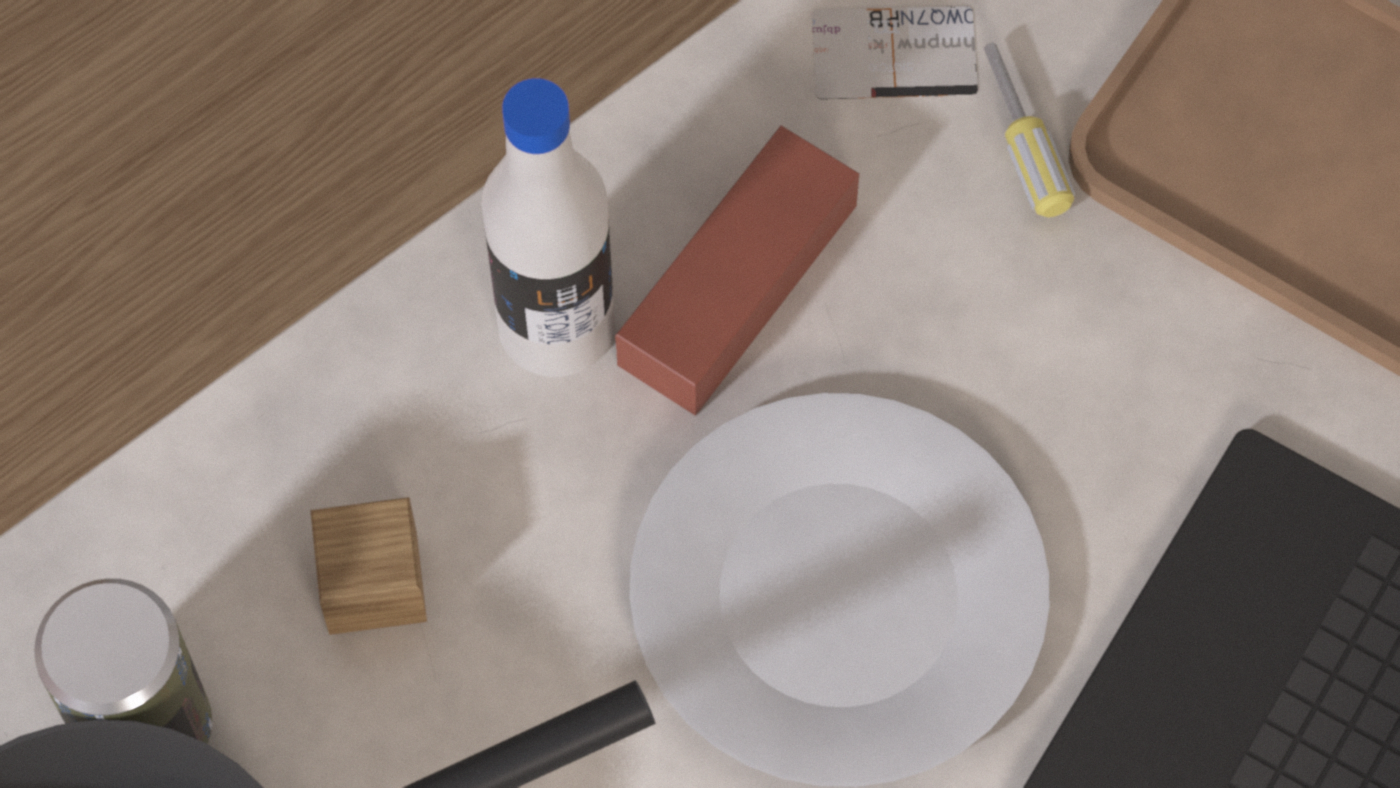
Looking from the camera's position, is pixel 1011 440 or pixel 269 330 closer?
pixel 1011 440

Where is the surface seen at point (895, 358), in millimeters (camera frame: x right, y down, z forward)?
(100, -18, 1740)

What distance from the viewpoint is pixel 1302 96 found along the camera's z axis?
5.899 ft

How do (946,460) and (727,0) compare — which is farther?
(727,0)

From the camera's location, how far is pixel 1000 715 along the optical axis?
164.6 cm

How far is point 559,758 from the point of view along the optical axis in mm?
1516

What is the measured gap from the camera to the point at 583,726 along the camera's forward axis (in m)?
1.514

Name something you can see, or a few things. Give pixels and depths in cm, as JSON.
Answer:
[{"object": "card", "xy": [894, 52], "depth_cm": 181.2}, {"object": "can", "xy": [120, 659], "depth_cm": 154.7}]

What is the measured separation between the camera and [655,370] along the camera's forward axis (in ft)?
5.608

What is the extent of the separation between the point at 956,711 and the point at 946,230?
26.7 cm

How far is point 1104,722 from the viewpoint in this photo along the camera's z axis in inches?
64.91

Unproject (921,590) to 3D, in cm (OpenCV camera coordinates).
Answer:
(11.0, 9.7, 168.5)

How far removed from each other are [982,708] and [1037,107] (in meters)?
0.341

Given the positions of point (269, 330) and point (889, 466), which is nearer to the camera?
point (889, 466)

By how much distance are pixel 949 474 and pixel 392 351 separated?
0.292 m

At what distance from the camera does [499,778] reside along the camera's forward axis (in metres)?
1.515

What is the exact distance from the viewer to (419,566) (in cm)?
167.3

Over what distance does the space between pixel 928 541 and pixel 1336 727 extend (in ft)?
0.717
